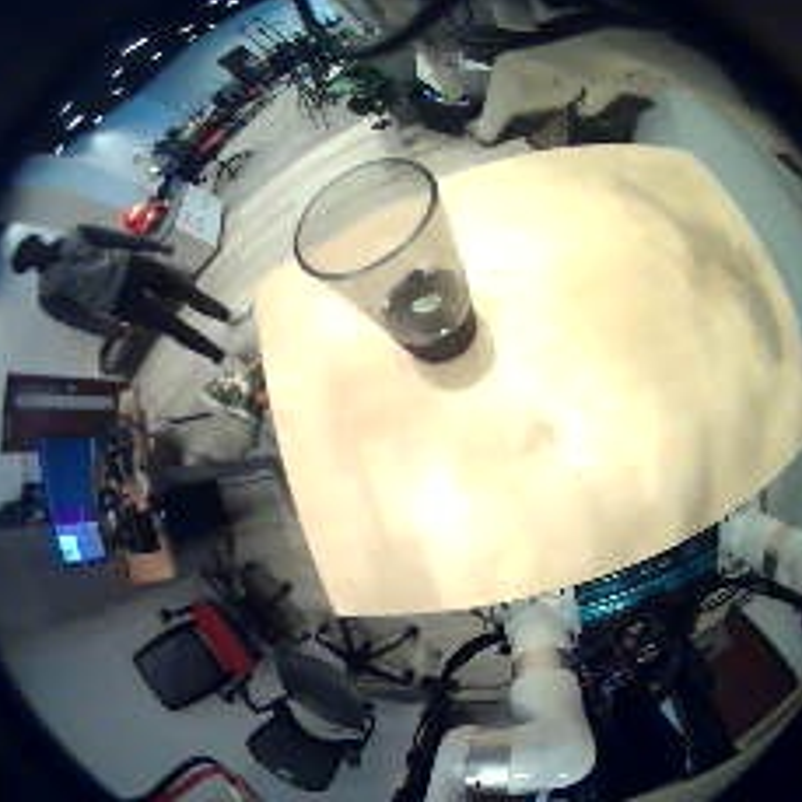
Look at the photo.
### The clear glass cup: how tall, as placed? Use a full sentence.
As it sits, the clear glass cup is 252 millimeters tall.

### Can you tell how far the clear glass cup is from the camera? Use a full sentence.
The depth of the clear glass cup is 239 millimeters.

